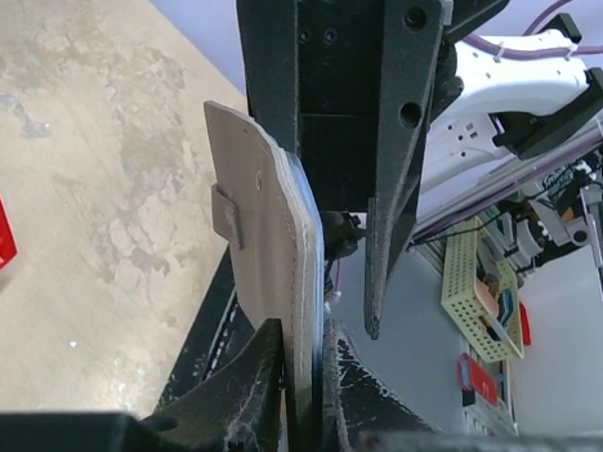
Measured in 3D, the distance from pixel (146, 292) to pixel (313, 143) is 39.1 cm.
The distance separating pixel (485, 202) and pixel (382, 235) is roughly 80.9 cm.
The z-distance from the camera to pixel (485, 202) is 91.8 cm.
